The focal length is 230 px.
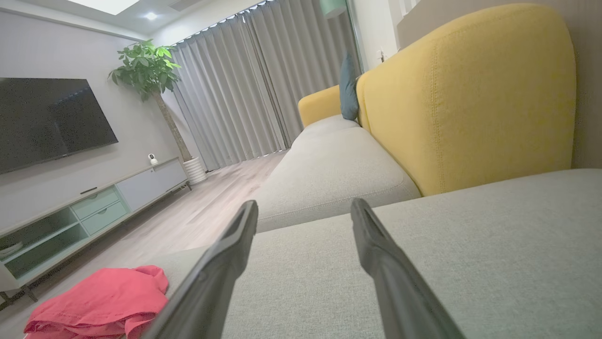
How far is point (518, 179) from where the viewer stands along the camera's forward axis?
0.42 m

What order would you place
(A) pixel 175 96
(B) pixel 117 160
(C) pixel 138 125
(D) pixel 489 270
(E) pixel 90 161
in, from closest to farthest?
(D) pixel 489 270, (E) pixel 90 161, (B) pixel 117 160, (C) pixel 138 125, (A) pixel 175 96

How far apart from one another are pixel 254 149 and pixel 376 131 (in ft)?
9.94

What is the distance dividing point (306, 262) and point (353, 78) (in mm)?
1705

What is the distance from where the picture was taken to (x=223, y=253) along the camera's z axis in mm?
79

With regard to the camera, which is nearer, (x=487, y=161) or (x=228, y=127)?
(x=487, y=161)

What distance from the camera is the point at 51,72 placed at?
2.13 metres

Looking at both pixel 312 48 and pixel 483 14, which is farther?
pixel 312 48

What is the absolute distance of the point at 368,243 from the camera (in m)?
0.08

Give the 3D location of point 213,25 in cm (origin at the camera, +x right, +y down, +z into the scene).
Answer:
(-131.8, -243.8, 339.7)

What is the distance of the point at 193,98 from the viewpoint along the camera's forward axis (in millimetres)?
3827

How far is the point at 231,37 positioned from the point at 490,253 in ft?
13.61

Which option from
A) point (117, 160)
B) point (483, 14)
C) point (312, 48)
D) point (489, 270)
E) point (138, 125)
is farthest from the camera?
point (312, 48)

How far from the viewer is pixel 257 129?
3864 millimetres

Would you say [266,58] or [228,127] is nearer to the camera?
[266,58]

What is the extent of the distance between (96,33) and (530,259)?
4171 millimetres

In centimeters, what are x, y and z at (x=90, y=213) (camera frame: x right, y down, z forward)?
(-180.2, 20.8, 192.0)

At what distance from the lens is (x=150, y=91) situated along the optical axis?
3128 millimetres

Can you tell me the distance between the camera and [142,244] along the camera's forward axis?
5.961 ft

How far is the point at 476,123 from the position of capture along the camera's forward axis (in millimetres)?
473

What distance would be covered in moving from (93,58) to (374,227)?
12.576 feet

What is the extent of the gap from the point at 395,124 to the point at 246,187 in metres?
1.88

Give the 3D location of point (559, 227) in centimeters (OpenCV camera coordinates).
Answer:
(31.3, 4.7, 26.7)
